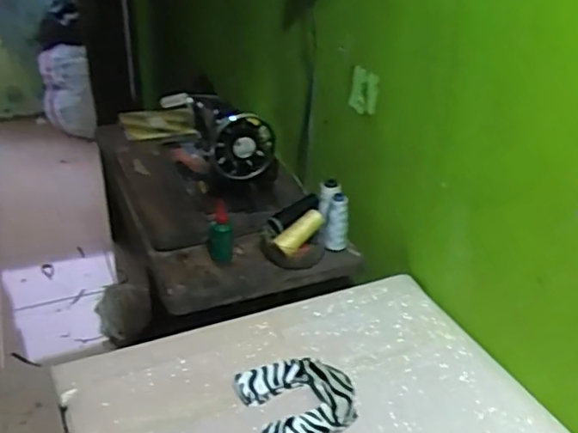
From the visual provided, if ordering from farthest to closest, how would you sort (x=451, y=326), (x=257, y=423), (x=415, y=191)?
(x=415, y=191) → (x=451, y=326) → (x=257, y=423)

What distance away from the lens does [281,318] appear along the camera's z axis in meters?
0.948

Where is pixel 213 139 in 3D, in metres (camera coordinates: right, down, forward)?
(-0.142, -0.145, 1.110)

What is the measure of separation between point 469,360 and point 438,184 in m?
0.284

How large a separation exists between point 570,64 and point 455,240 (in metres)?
0.365

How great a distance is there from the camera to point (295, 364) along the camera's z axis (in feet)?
2.805

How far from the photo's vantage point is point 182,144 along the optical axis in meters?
1.459

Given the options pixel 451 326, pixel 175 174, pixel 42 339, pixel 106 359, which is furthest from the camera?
pixel 42 339

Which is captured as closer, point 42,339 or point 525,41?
point 525,41

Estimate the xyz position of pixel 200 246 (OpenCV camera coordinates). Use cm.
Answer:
(-16.9, 5.7, 112.8)

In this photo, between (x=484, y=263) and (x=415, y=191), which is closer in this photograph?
(x=484, y=263)

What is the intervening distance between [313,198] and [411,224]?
0.198 m

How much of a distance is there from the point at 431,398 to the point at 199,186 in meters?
0.660

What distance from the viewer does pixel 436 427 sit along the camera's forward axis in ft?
2.581

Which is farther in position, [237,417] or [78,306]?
[78,306]

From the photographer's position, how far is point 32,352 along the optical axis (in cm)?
190.1

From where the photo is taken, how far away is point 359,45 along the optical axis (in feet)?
3.733

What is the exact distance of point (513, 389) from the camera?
86.1cm

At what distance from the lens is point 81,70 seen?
105.88 inches

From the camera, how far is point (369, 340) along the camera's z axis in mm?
927

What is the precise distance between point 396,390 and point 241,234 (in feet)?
1.581

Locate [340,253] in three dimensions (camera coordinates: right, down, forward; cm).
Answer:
(9.9, 7.1, 114.5)

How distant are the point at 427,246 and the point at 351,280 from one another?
165mm
